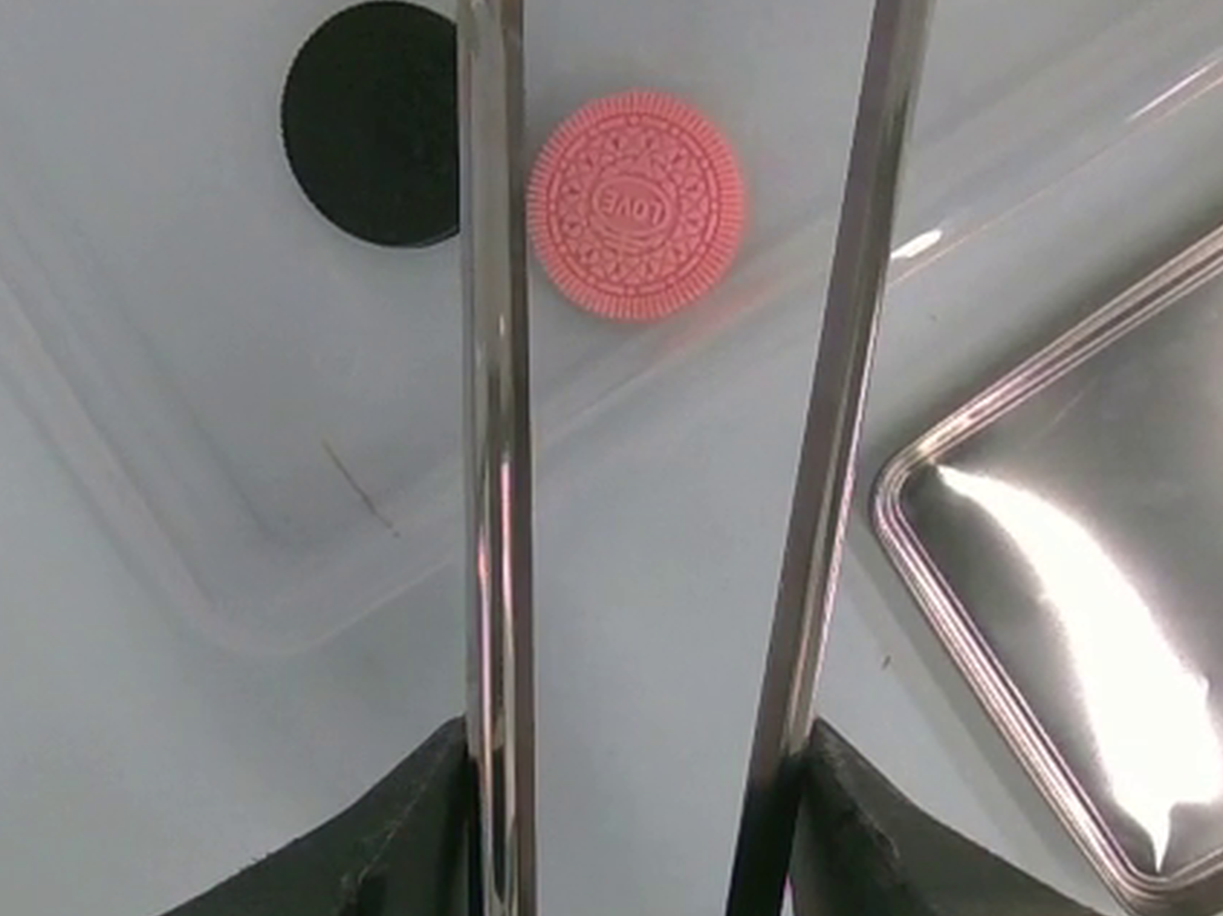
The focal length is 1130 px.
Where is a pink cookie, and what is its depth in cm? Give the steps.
Location: (640, 203)
Endpoints: (637, 91), (637, 322)
Apparent size = 322 - 91 = 231 px
Real size ≈ 4.4 cm
Depth = focal length · real size / apparent size = 1130 · 4.4 / 231 = 21.5 cm
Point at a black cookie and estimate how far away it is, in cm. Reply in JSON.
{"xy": [371, 125], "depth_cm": 22.4}
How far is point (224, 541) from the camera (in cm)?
26.3
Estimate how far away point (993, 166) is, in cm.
22.1
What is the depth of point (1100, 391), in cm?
22.6
